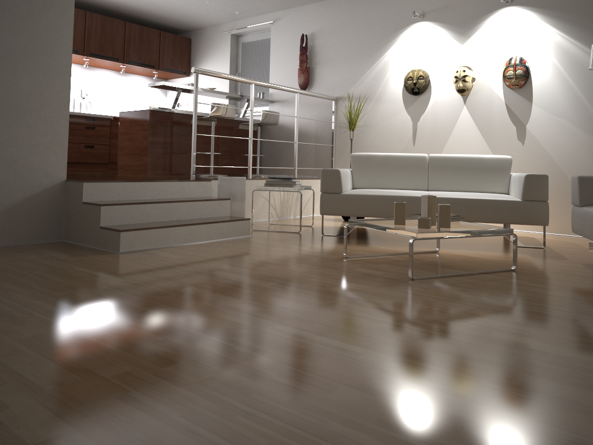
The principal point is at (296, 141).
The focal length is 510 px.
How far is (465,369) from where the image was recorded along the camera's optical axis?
4.95 ft

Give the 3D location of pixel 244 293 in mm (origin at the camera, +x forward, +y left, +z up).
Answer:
(2338, 242, -701)

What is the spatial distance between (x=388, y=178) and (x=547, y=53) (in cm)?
202

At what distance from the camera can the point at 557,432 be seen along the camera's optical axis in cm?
116

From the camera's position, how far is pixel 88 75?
7.71 m

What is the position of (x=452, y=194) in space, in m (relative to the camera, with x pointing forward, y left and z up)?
(4.09, -1.26, -0.43)

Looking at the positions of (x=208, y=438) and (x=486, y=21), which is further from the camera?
(x=486, y=21)

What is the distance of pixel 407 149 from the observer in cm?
586

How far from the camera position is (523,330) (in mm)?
1893

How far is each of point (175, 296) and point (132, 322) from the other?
378 mm

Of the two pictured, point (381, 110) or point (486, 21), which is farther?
point (381, 110)

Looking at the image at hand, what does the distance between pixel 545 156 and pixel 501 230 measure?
7.59 ft

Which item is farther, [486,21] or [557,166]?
[486,21]

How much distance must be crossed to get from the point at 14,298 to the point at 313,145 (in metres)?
4.83

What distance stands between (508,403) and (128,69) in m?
7.59

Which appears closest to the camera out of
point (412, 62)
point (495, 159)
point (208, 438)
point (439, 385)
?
point (208, 438)

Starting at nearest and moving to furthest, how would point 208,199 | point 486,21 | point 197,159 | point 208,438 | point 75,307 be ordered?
point 208,438 < point 75,307 < point 208,199 < point 486,21 < point 197,159

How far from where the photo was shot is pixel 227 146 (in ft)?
22.3

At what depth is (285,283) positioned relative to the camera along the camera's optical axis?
257cm

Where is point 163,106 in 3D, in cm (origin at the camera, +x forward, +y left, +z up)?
(877, 231, 60)

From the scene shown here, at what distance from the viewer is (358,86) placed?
20.8ft

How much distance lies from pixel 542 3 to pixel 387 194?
2.63 m

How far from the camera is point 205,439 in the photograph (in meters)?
1.09
